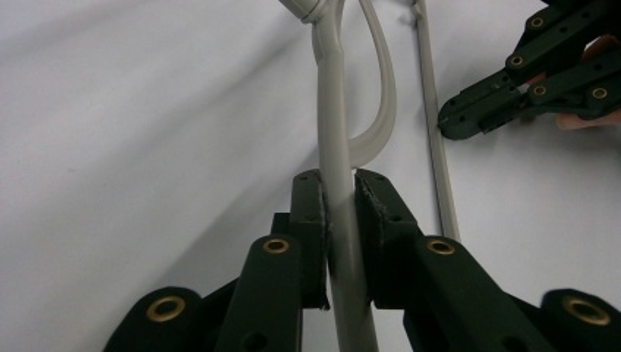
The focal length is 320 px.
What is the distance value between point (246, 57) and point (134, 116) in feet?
0.236

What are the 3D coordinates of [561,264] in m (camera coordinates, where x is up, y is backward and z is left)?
(-0.049, -0.176, -0.140)

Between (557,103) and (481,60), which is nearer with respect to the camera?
(557,103)

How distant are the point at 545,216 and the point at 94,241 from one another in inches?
9.24

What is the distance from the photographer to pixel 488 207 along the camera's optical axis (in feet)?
0.595

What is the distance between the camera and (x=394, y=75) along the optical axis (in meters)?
0.214

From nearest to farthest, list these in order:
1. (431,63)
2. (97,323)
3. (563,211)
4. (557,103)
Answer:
(97,323)
(557,103)
(563,211)
(431,63)

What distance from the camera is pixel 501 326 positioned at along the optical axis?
0.049 metres

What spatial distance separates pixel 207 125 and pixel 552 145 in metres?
0.233

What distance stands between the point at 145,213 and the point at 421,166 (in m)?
0.143

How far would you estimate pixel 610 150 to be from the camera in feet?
0.780

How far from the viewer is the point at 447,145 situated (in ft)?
0.642

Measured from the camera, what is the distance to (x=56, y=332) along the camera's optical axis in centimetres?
10.6

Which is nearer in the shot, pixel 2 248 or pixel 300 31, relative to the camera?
pixel 2 248

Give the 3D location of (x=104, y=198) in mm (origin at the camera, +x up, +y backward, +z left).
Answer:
(-9, -129, 84)

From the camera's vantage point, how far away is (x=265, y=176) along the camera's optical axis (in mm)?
153

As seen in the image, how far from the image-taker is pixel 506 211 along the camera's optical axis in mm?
183
